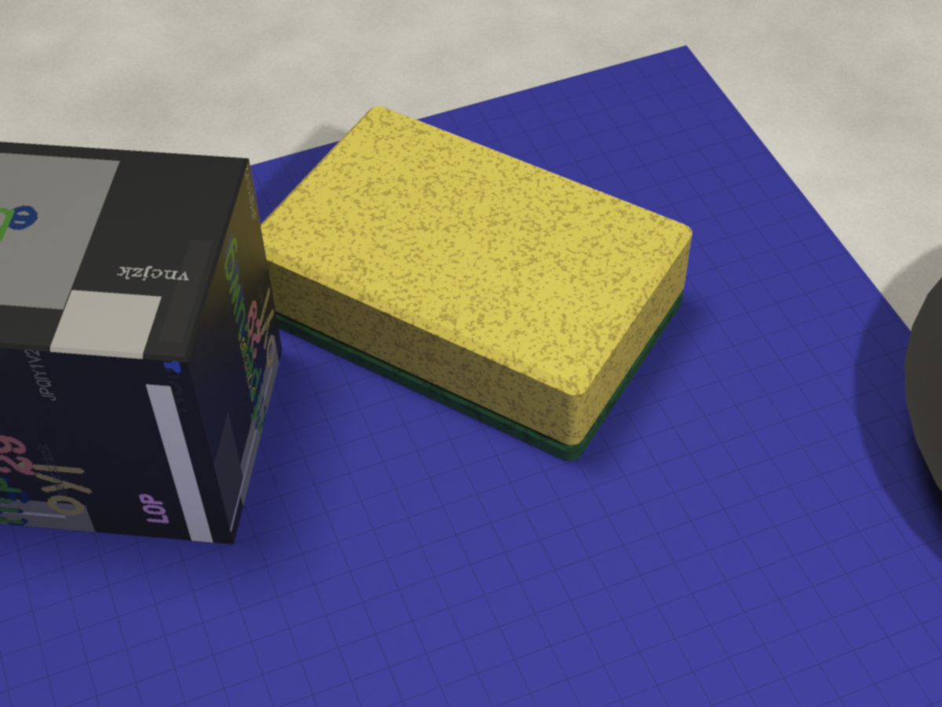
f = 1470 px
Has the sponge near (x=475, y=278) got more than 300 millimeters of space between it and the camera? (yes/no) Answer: Yes
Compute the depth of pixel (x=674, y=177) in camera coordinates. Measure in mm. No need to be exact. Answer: Approx. 451 millimeters
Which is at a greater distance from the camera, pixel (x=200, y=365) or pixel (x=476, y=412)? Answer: Pixel (x=476, y=412)
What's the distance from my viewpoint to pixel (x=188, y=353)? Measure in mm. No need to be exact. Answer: Approx. 313 millimeters
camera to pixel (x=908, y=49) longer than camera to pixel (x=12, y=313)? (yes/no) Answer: Yes
